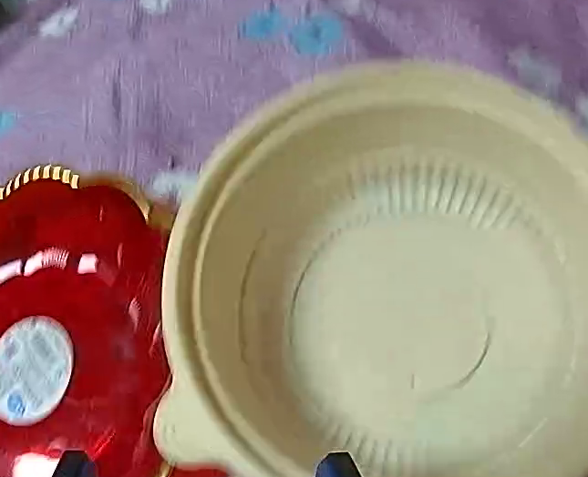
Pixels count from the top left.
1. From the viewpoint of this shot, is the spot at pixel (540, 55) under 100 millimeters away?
No.
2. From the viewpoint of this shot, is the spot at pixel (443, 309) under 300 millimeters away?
Yes.
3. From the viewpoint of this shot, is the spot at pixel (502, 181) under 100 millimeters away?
No.
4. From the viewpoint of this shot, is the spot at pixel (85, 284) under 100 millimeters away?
No.
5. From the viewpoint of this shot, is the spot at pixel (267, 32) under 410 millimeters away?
Yes.
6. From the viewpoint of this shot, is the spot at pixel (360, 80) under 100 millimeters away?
No.
